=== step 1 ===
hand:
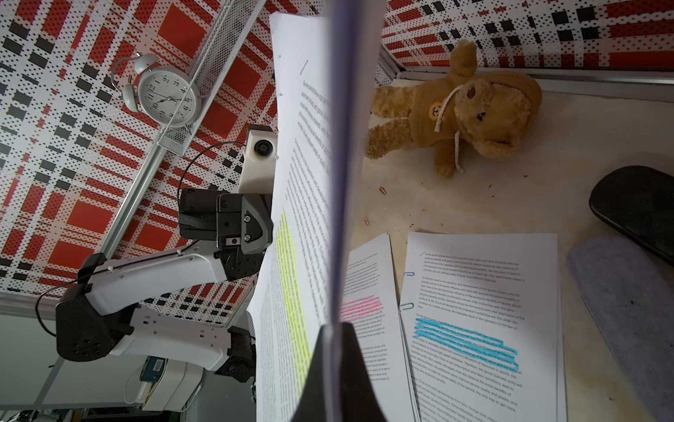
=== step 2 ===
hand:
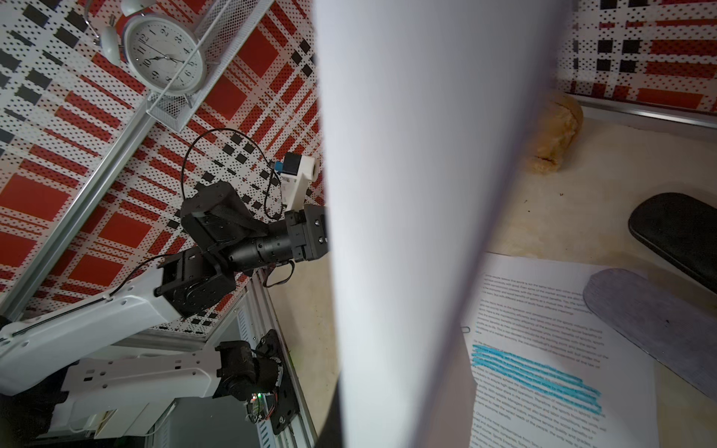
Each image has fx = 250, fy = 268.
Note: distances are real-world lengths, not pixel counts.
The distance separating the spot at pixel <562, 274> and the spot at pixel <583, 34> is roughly 34.9cm.
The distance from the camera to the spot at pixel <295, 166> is 35.6cm.
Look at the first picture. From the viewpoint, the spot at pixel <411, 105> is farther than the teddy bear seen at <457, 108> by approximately 9.9cm.
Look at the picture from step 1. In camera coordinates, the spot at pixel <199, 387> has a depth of 87.0cm.
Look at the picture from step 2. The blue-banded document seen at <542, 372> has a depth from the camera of 32.3cm.
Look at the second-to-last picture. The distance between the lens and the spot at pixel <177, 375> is 81.7cm.
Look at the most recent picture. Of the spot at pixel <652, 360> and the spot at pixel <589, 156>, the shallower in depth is the spot at pixel <652, 360>.
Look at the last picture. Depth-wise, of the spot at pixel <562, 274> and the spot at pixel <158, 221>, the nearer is the spot at pixel <562, 274>.
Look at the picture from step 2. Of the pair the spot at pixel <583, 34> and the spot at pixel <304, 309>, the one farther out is the spot at pixel <304, 309>.
